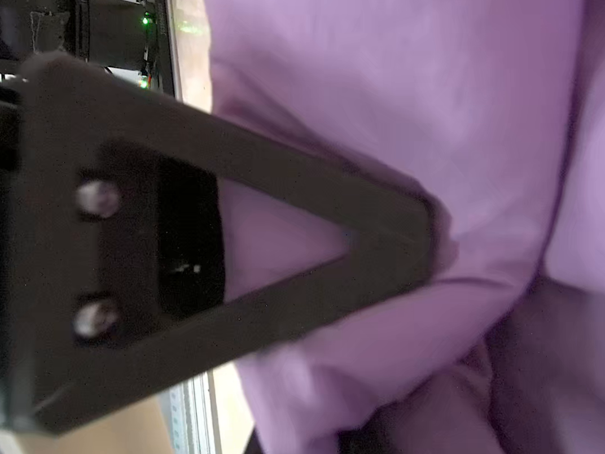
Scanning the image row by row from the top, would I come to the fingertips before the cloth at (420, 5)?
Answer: no
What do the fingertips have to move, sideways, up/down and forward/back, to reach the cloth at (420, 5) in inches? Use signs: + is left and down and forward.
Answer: [-0.6, -3.4, +0.0]
